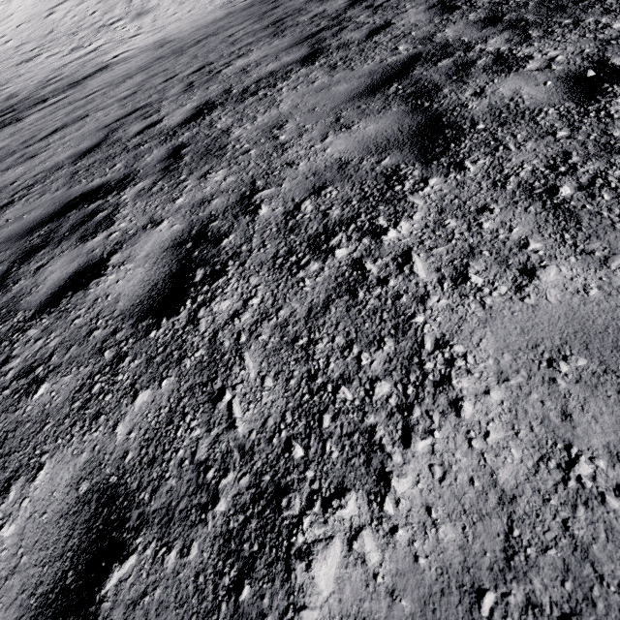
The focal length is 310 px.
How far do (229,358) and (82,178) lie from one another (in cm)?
452

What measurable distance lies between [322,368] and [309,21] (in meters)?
9.44

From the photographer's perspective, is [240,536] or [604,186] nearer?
[240,536]

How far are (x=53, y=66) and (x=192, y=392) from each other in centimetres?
2796

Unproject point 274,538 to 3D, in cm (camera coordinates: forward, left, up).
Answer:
(99, 11, -73)

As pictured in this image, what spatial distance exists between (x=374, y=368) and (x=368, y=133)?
7.50ft

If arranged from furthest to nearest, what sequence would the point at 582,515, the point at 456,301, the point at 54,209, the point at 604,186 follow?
1. the point at 54,209
2. the point at 604,186
3. the point at 456,301
4. the point at 582,515

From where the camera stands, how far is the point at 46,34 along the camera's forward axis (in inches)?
938

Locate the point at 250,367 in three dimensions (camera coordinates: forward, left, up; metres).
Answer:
(1.44, 0.28, -0.27)

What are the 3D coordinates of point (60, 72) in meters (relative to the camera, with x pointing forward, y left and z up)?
(17.77, 14.30, 13.63)

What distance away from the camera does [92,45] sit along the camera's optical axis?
2077 centimetres

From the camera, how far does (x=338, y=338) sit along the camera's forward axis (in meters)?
1.41

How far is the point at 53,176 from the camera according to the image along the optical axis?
16.2 feet

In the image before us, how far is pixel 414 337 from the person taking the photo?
1309 mm

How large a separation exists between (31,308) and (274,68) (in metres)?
5.38

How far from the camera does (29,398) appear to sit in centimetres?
172

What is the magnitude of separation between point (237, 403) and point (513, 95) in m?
3.01

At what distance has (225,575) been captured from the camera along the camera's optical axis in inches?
37.9

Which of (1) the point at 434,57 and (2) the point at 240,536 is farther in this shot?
(1) the point at 434,57

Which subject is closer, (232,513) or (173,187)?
(232,513)

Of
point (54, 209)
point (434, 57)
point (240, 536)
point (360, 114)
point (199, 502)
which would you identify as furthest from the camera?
point (54, 209)

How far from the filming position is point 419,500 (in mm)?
949

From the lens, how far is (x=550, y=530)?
83cm
